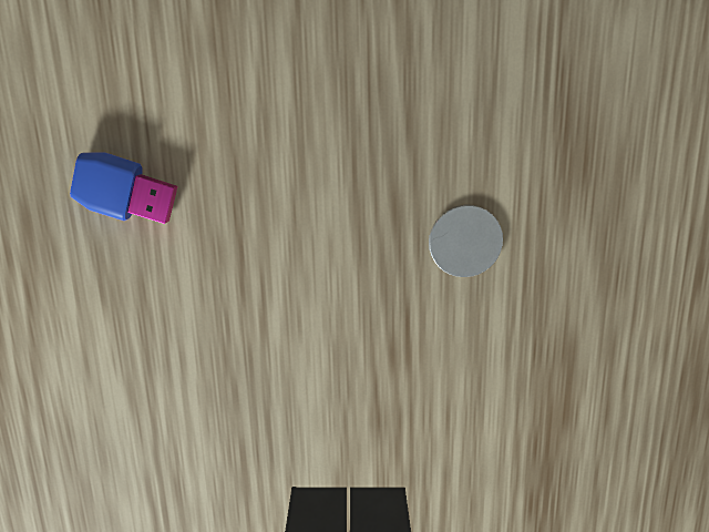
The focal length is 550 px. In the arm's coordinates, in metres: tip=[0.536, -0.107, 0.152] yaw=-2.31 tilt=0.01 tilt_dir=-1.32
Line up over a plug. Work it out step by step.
Plug: at (120, 188)
Where the gripper would land: (347, 368)
Offset right in the image ≈ -0.069 m
Offset up in the image ≈ 0.064 m
Image right, in the arm's axes = (cos(yaw), sin(yaw)) = (cos(-2.31), sin(-2.31)) = (-0.674, -0.739)
Image up, in the arm's axes = (-sin(yaw), cos(yaw)) = (0.739, -0.674)
Move = offset right × image right + offset up × image up = -0.069 × (-0.674, -0.739) + 0.064 × (0.739, -0.674) = (0.094, 0.008) m
Target = tip + move = (0.536, -0.107) + (0.094, 0.008) = (0.630, -0.099) m
Distance to move = √(0.094² + 0.008²) = 0.094 m
Lined up before moving (within 0.02 m)? 0.094 ≥ 0.02, so no
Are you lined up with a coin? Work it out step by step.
Coin: at (465, 241)
Where the gripper would land: (347, 368)
Offset right in the image ≈ 0.038 m
Offset up in the image ≈ 0.047 m
Image right, in the arm's axes = (cos(yaw), sin(yaw)) = (cos(-2.31), sin(-2.31)) = (-0.674, -0.739)
Image up, in the arm's axes = (-sin(yaw), cos(yaw)) = (0.739, -0.674)
Move = offset right × image right + offset up × image up = 0.038 × (-0.674, -0.739) + 0.047 × (0.739, -0.674) = (0.009, -0.060) m
Target = tip + move = (0.536, -0.107) + (0.009, -0.060) = (0.545, -0.167) m
Distance to move = √(0.009² + (-0.060)²) = 0.061 m
Lined up (within 0.02 m)? 0.061 ≥ 0.02, so no
